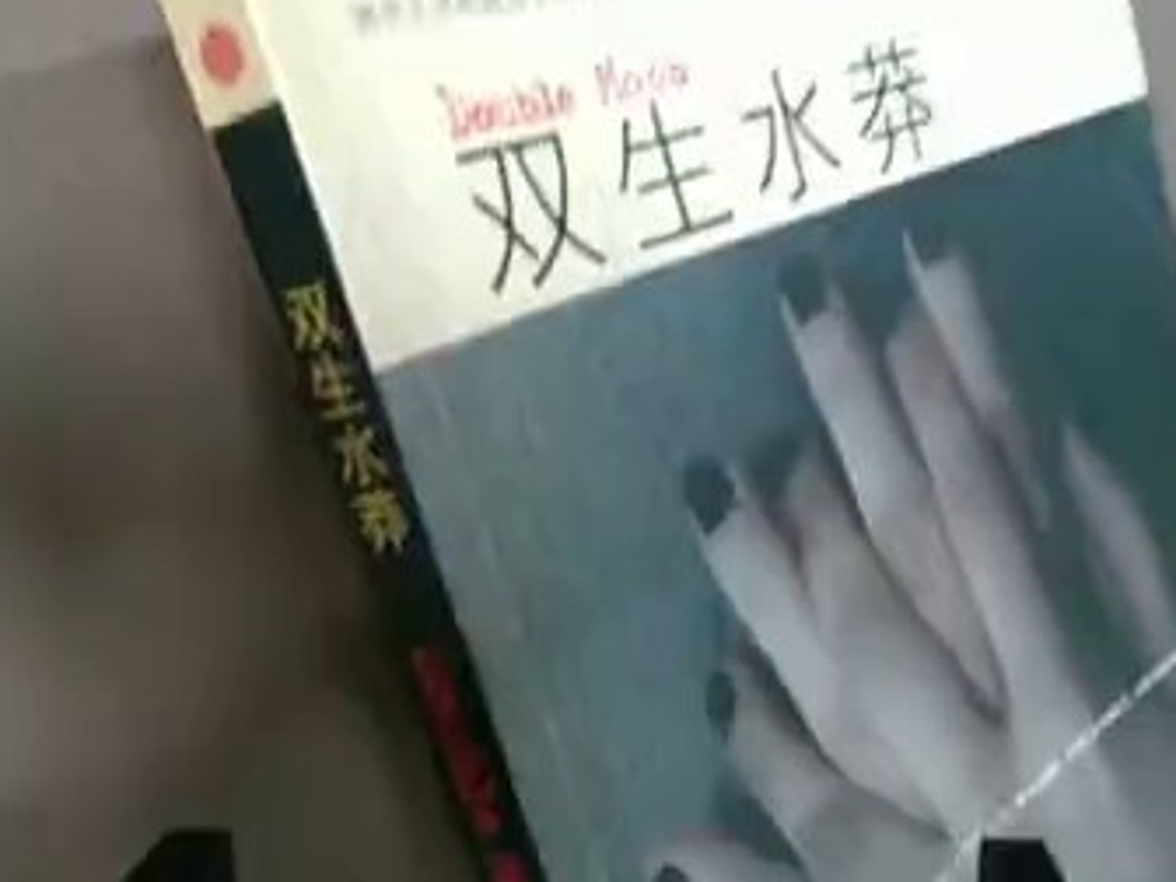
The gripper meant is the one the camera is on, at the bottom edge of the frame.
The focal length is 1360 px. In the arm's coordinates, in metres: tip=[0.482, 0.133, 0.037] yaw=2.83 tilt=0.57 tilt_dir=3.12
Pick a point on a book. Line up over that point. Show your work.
Book: at (705, 204)
Going straight down, the gripper lands at: (613, 865)
Error right in the picture ≈ 0.016 m
Error up in the picture ≈ 0.079 m
Picture right, in the arm's axes = (cos(yaw), sin(yaw)) = (cos(2.83), sin(2.83)) = (-0.952, 0.307)
Picture up, in the arm's axes = (-sin(yaw), cos(yaw)) = (-0.307, -0.952)
Move = error right · picture right + error up · picture up = 0.016 · (-0.952, 0.307) + 0.079 · (-0.307, -0.952) = (-0.039, -0.070) m
Target = tip + move = (0.482, 0.133) + (-0.039, -0.070) = (0.443, 0.063) m
Distance to move = √((-0.039)² + (-0.070)²) = 0.080 m
Lined up to begin with (within 0.02 m)? 0.080 ≥ 0.02, so no
